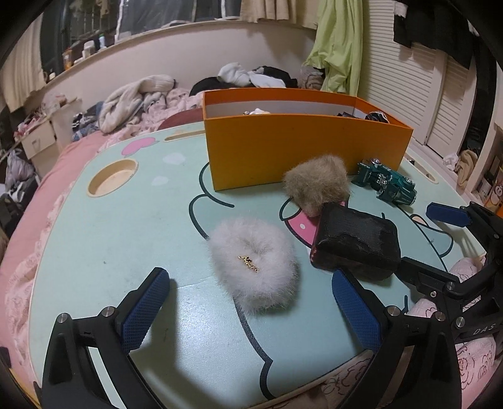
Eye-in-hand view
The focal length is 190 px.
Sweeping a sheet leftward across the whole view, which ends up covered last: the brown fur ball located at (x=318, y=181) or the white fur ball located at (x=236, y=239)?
The white fur ball

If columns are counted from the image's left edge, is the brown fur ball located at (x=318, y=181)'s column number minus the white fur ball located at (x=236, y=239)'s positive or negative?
Positive

